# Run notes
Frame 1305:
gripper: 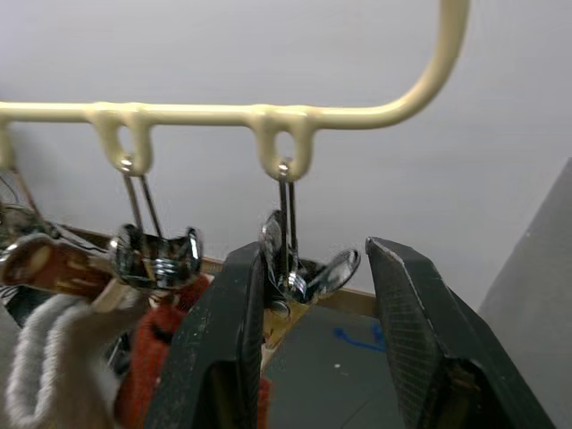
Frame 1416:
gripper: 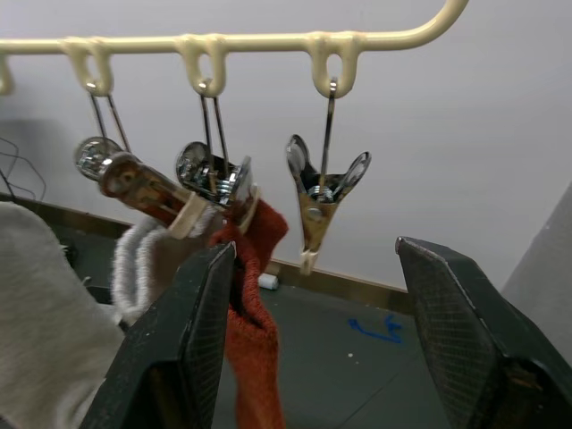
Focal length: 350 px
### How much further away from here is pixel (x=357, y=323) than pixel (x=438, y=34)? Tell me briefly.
The front-to-back separation from pixel (x=438, y=34) back to pixel (x=357, y=323) is 89 cm.

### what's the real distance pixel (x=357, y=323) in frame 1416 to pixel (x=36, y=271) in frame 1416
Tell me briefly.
From pixel (x=357, y=323) in frame 1416 to pixel (x=36, y=271) in frame 1416 it is 94 cm.

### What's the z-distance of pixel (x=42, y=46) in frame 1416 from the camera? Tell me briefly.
Measured from the camera, pixel (x=42, y=46) in frame 1416 is 15 cm away.

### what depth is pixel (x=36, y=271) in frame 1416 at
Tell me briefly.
The camera is separated from pixel (x=36, y=271) in frame 1416 by 22 cm.

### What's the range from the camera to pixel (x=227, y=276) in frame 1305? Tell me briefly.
Pixel (x=227, y=276) in frame 1305 lies at roughly 8 cm from the camera.

